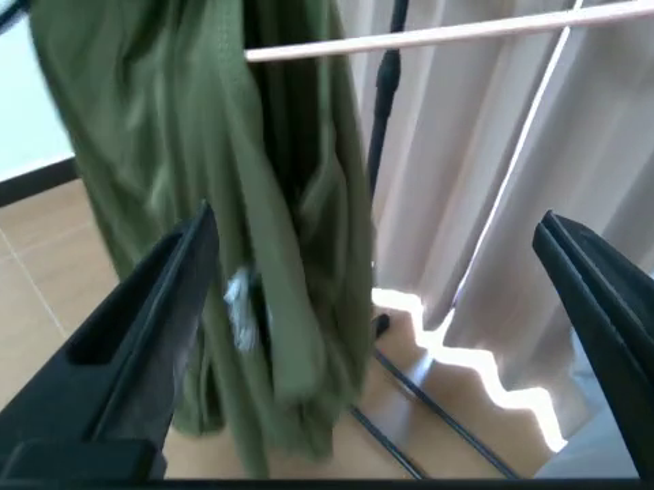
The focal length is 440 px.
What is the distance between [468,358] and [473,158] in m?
0.594

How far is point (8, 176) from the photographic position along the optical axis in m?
1.555

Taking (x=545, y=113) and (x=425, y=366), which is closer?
(x=545, y=113)

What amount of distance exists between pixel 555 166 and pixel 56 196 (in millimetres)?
1558

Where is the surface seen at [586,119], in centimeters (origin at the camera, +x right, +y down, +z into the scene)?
(39.8, -19.3, 65.5)

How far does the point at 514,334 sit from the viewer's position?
1.045m

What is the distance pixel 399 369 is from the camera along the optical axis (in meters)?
1.171

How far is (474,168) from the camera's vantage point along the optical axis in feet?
2.812

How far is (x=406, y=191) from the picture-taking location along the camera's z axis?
100.0 centimetres

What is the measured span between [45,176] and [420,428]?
1.499 meters

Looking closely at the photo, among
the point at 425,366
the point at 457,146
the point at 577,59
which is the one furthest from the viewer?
the point at 425,366

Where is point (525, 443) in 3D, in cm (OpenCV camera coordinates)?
(48.0, 48.0, 103.9)

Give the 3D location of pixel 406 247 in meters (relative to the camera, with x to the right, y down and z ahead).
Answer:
(0.207, 0.005, 1.132)

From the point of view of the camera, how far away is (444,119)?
826mm

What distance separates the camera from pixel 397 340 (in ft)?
4.007

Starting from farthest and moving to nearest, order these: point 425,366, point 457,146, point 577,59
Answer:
point 425,366
point 457,146
point 577,59

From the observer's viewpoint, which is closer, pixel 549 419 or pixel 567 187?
pixel 567 187

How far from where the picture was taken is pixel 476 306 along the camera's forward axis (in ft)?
3.616

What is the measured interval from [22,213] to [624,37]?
1707 mm

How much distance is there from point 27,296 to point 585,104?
145.1 centimetres

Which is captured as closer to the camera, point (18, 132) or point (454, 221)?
point (454, 221)

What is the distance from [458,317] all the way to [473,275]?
17.7cm

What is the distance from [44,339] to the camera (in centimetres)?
120.2
